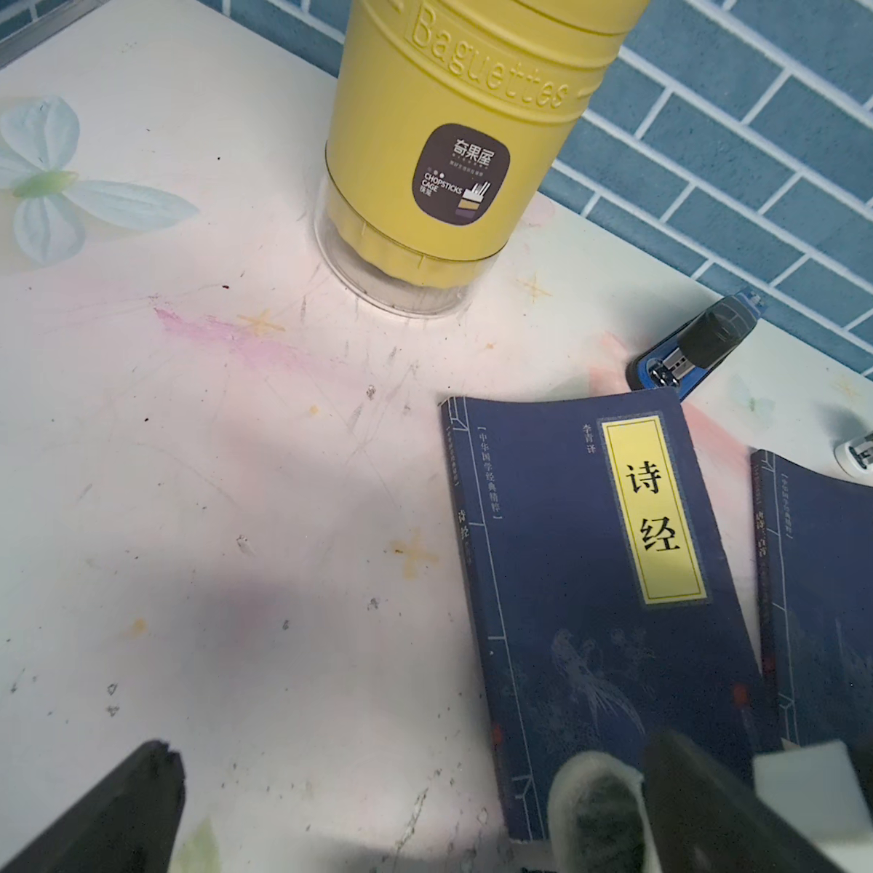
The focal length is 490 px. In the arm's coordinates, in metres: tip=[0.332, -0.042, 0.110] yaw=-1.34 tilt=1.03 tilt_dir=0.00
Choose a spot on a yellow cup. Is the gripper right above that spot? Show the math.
Yellow cup: at (468, 80)
Spot straight below the gripper: (311, 754)
Error right in the picture ≈ 0.014 m
Error up in the picture ≈ 0.205 m
Picture right, in the arm's axes = (cos(yaw), sin(yaw)) = (cos(-1.34), sin(-1.34)) = (0.229, -0.973)
Picture up, in the arm's axes = (-sin(yaw), cos(yaw)) = (0.973, 0.229)
Move = error right · picture right + error up · picture up = 0.014 · (0.229, -0.973) + 0.205 · (0.973, 0.229) = (0.203, 0.033) m
Goal = tip + move = (0.332, -0.042) + (0.203, 0.033) = (0.535, -0.009) m
Distance to move = √(0.203² + 0.033²) = 0.206 m
Lined up (within 0.02 m)? 0.206 ≥ 0.02, so no
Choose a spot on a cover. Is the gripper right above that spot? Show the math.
Cover: at (613, 644)
Spot straight below the gripper: (311, 754)
Error right in the picture ≈ 0.130 m
Error up in the picture ≈ 0.041 m
Picture right, in the arm's axes = (cos(yaw), sin(yaw)) = (cos(-1.34), sin(-1.34)) = (0.229, -0.973)
Picture up, in the arm's axes = (-sin(yaw), cos(yaw)) = (0.973, 0.229)
Move = error right · picture right + error up · picture up = 0.130 · (0.229, -0.973) + 0.041 · (0.973, 0.229) = (0.070, -0.117) m
Goal = tip + move = (0.332, -0.042) + (0.070, -0.117) = (0.402, -0.159) m
Distance to move = √(0.070² + (-0.117)²) = 0.136 m
Lined up (within 0.02 m)? 0.136 ≥ 0.02, so no
